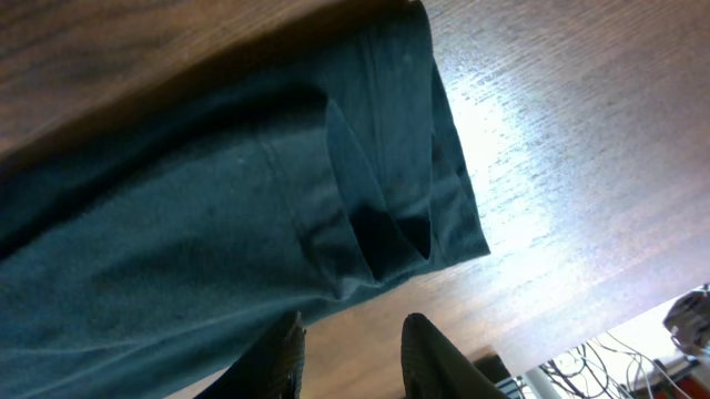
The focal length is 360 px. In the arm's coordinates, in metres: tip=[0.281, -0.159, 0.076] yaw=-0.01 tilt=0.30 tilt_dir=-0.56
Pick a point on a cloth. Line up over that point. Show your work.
Cloth: at (277, 198)
Going straight down, the gripper lands at: (309, 187)
Offset right in the picture ≈ -0.014 m
Offset up in the picture ≈ -0.004 m
Picture right, in the arm's axes = (cos(yaw), sin(yaw)) = (cos(-0.01), sin(-0.01)) = (1.000, -0.010)
Picture up, in the arm's axes = (-sin(yaw), cos(yaw)) = (0.010, 1.000)
Move = offset right × picture right + offset up × picture up = -0.014 × (1.000, -0.010) + (-0.004) × (0.010, 1.000) = (-0.014, -0.004) m
Goal = tip + move = (0.281, -0.159) + (-0.014, -0.004) = (0.267, -0.163) m
Distance to move = √((-0.014)² + (-0.004)²) = 0.015 m
Lined up already (within 0.02 m)? 0.015 < 0.02, so yes
